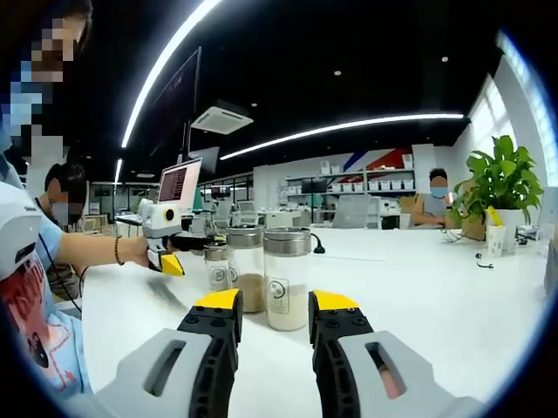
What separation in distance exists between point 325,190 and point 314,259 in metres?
3.795

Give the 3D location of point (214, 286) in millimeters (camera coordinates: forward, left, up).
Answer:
(272, 104, -129)

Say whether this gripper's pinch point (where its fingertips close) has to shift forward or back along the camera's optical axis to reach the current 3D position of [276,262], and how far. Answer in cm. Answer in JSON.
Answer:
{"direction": "forward", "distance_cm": 6.1}

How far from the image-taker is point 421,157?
3726mm

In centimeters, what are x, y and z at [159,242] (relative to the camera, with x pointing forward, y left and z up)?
(27.6, 21.3, -6.2)

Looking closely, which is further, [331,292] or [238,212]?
[238,212]

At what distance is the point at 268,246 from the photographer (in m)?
0.194

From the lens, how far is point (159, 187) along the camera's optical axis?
2.787 ft

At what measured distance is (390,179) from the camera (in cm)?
431.9

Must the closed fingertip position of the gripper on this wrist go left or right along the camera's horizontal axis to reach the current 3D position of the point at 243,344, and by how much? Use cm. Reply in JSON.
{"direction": "left", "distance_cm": 4.8}

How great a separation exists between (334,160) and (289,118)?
2.446 meters

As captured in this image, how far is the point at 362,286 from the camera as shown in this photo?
0.954 ft

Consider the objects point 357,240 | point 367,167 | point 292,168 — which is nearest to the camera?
point 357,240

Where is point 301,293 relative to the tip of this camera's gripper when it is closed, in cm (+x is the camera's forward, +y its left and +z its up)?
(6.0, -1.5, -3.9)

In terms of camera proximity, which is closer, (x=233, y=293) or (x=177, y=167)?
(x=233, y=293)

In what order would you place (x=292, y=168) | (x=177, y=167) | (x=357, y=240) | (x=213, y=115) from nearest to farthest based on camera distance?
(x=357, y=240) < (x=177, y=167) < (x=213, y=115) < (x=292, y=168)

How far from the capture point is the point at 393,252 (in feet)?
1.542

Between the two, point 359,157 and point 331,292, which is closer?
point 331,292

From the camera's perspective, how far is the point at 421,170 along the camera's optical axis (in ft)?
12.213

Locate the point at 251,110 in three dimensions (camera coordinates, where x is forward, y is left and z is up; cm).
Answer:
(310.0, 49.5, 185.5)

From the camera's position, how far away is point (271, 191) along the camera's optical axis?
540.4 cm

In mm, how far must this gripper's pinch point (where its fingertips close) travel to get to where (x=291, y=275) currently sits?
60

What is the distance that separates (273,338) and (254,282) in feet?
0.259

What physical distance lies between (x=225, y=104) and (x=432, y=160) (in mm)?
5136

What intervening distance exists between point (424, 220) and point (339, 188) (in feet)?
13.602

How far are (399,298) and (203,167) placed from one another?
209.3 centimetres

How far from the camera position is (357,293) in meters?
0.267
